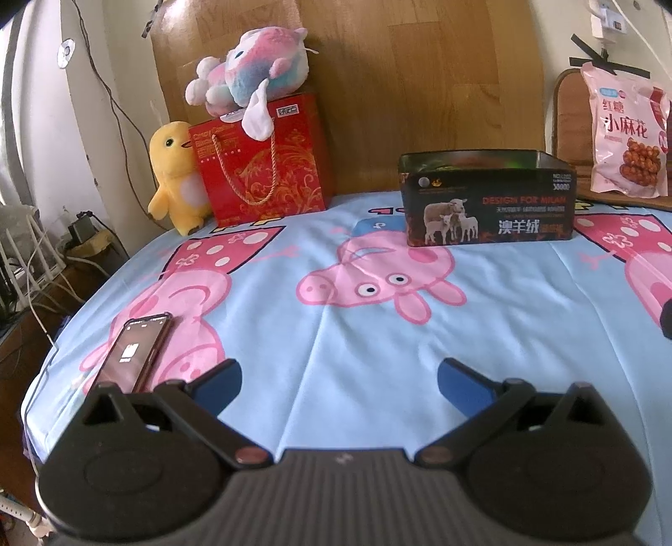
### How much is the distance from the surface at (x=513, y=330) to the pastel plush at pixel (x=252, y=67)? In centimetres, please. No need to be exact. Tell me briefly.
The distance is about 44 centimetres.

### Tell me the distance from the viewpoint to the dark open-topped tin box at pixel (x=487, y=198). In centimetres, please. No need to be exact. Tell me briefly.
Approximately 28 centimetres.

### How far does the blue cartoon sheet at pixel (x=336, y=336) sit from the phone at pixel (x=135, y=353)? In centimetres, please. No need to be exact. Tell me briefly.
The distance is about 20 centimetres.

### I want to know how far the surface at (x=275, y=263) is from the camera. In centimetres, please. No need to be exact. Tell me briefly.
Depth: 35 centimetres.

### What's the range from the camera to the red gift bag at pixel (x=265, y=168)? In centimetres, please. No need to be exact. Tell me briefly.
About 45 centimetres.

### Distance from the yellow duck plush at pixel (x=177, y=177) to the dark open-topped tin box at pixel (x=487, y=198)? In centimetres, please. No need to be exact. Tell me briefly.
Straight line: 49 centimetres.

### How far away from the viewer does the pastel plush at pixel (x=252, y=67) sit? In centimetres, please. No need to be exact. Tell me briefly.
I'd say 34 centimetres.

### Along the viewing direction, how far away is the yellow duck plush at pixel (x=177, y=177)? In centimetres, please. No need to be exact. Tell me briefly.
Looks like 47 centimetres.

